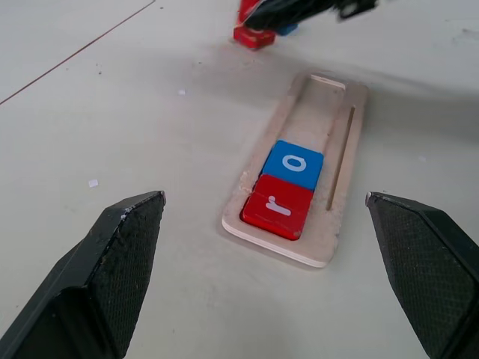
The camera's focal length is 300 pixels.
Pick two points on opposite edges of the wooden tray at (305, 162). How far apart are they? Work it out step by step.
Real span ≈ 6.1 cm
Opposite edges: (257, 143), (349, 180)
Apparent span = √((349 - 257)² + (180 - 143)²) = 99 px
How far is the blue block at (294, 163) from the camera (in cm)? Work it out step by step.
Real span ≈ 3.2 cm
Opposite edges: (269, 155), (320, 173)
Apparent span = √((320 - 269)² + (173 - 155)²) = 54 px
Depth = focal length × real span / apparent span = 300 × 3.2 / 54 = 17.8 cm
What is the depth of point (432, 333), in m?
0.067
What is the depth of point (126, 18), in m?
0.287
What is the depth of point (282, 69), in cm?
25.8
